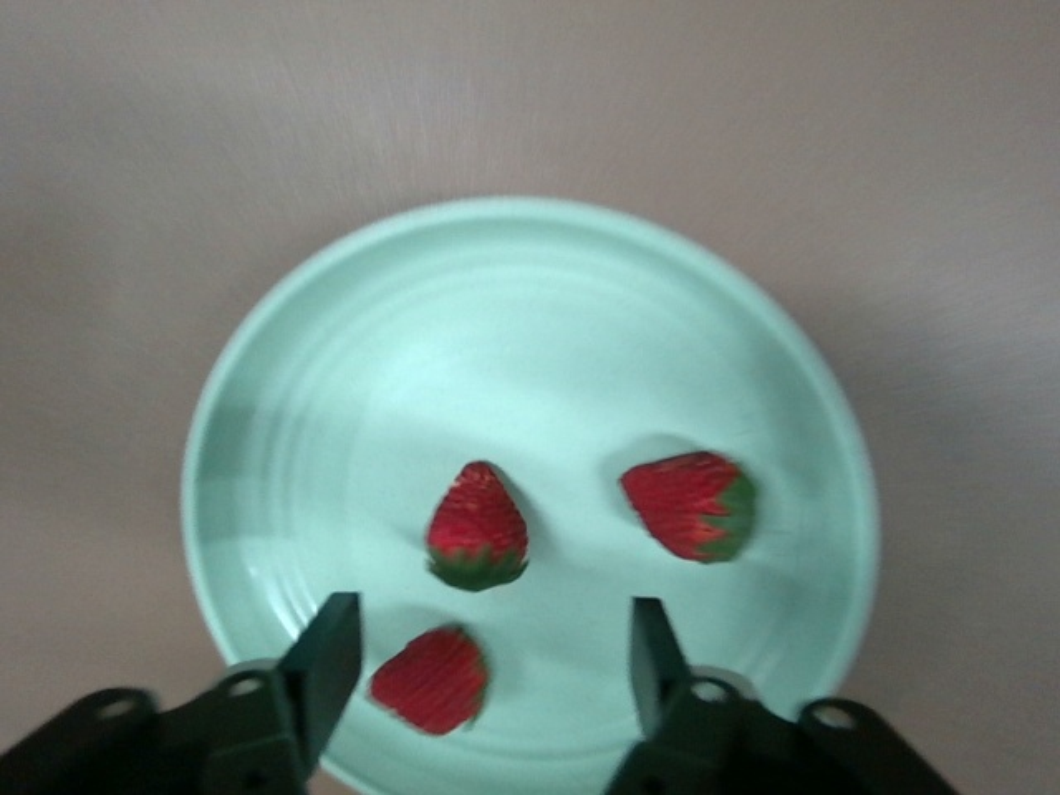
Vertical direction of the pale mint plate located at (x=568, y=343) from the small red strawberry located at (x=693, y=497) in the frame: up
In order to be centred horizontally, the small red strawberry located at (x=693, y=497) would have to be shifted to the left.
